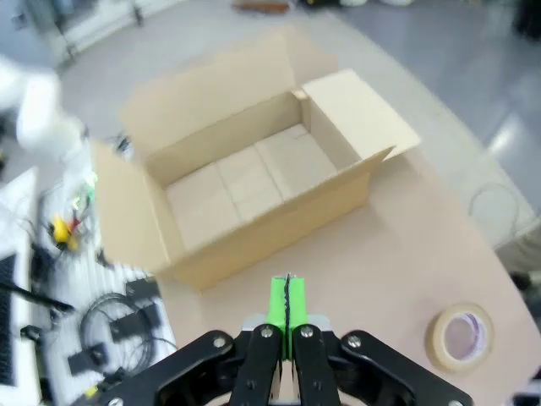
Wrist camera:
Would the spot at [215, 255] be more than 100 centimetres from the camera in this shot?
no
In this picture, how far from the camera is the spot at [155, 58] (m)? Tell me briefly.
The spot at [155, 58] appears at a camera distance of 2.583 metres.
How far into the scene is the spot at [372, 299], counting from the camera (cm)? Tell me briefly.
The distance from the camera to the spot at [372, 299] is 48.3 centimetres.
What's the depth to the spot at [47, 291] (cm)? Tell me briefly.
In this image, the depth of the spot at [47, 291] is roughly 74.9 centimetres.
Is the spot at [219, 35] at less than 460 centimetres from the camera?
yes
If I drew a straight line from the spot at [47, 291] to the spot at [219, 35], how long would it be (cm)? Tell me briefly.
A string stretched from the spot at [47, 291] to the spot at [219, 35] would measure 264.2 centimetres.
